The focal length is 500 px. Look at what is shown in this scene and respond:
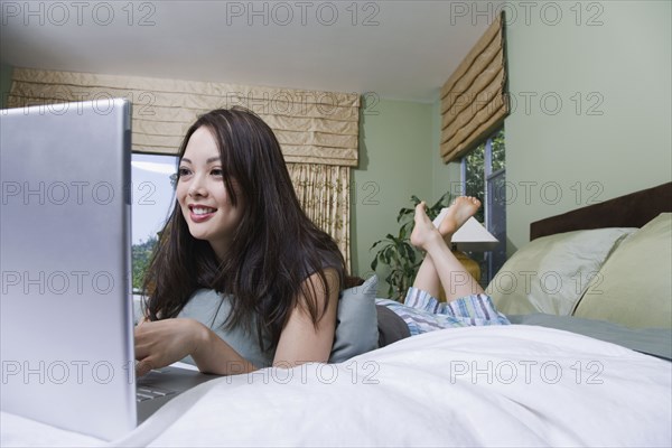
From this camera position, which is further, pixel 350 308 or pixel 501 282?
pixel 501 282

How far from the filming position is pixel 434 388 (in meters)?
0.51

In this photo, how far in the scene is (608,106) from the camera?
8.07ft

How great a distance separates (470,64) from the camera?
165 inches

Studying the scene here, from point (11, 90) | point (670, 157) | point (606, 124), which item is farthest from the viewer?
point (11, 90)

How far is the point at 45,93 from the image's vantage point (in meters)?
4.80

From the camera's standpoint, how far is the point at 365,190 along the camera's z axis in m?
5.32

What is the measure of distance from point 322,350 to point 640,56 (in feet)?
7.09

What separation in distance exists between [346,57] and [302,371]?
4216 mm

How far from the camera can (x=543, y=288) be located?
1.88 metres

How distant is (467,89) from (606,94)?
6.21 ft

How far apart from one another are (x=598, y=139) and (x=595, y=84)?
285 mm

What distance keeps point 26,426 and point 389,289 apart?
4.85m

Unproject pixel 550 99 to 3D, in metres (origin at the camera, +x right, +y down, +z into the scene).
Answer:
(1.30, -0.76, 3.04)

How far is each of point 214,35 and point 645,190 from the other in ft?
11.1

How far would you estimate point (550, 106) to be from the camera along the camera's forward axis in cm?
305

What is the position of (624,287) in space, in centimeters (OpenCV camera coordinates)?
(82, 18, 142)

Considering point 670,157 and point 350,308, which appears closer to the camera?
point 350,308

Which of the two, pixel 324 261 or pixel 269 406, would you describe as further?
pixel 324 261

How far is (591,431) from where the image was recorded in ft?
1.65

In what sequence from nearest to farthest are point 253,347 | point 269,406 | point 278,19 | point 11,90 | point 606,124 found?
point 269,406, point 253,347, point 606,124, point 278,19, point 11,90

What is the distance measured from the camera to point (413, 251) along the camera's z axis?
16.2 ft

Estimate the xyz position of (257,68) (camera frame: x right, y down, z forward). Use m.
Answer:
(-0.74, -1.46, 4.72)
